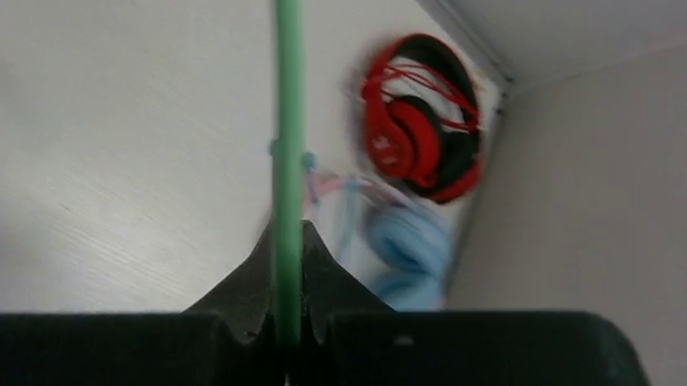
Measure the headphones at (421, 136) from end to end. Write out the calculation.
True span ≈ 18.5 cm
Edge pixels: (417, 34), (424, 196)
Apparent span = √((424 - 417)² + (196 - 34)²) = 162 px
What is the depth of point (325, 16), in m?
0.539
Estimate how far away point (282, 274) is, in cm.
9.6
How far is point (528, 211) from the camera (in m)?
0.631
